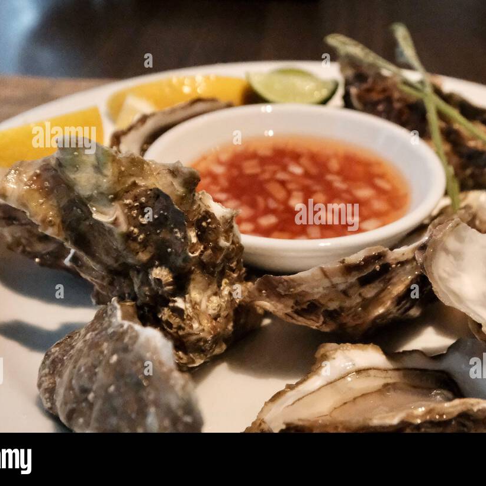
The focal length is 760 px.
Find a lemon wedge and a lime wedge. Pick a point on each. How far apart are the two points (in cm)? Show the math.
Lemon wedge: pixel (180, 92), depth ≈ 28.5 cm
Lime wedge: pixel (291, 86), depth ≈ 29.8 cm
Gap in the image plane ≈ 4.2 cm
Depth gap = 29.8 - 28.5 = 1.3 cm
Distance = √(gap in the image plane² + depth gap²) = √(4.2² + 1.3²) = 4.4 cm
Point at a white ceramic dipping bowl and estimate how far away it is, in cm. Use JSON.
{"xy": [321, 126], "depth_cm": 27.4}
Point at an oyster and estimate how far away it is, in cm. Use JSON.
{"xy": [406, 393], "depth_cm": 18.2}
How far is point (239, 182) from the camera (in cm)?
24.7
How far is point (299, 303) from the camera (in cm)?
18.7
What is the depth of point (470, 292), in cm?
19.1
